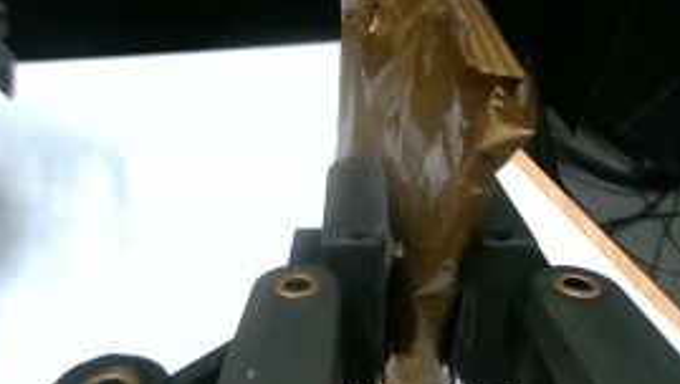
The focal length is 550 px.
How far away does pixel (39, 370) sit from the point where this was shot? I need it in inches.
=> 13.2 inches
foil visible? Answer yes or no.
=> yes
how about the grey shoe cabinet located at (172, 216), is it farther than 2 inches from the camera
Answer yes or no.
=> not visible
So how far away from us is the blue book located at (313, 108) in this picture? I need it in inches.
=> no blue book in this image
